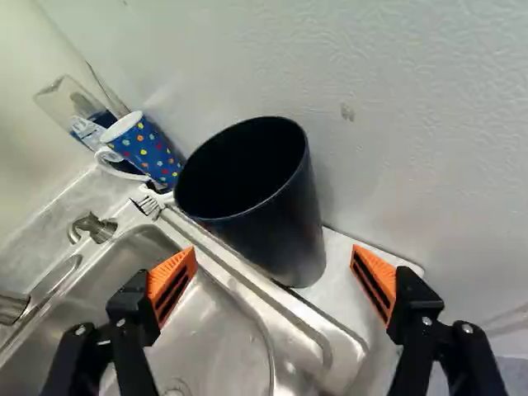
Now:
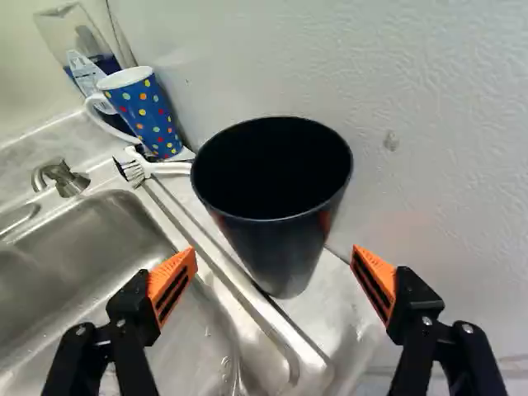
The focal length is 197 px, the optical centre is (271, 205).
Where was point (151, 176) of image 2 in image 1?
[165, 206]
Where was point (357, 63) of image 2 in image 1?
[291, 53]
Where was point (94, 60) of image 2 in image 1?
[92, 119]
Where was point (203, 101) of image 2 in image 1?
[189, 126]
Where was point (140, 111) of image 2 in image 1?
[142, 152]
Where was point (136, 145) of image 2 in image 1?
[147, 182]
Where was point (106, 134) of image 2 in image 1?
[121, 179]
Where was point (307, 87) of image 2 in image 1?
[262, 87]
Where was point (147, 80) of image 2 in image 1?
[139, 123]
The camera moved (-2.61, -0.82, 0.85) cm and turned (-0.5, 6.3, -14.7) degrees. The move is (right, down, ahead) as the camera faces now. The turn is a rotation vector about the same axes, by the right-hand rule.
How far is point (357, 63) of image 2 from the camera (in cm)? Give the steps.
In image 1: (291, 53)
Lens distortion: small
Corrected for the turn = (291, 53) rotated by (0.5, -6.3, 14.7) degrees = (307, 60)
Disparity in x = 307 - 357 = -50 px
Pixels from centre = 307 - 271 = 36 px
Depth = (focal length * move right - pixels from centre * move ahead) / disparity = (197 * (-2.61) - 36 * 0.85) / (-50) = (-514.17 - 30.6) / (-50) = -544.77 / (-50) = 10.9 cm
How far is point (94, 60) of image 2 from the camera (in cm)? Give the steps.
In image 1: (92, 119)
Lens distortion: too large to triangulate
Depth: about 31.8 cm
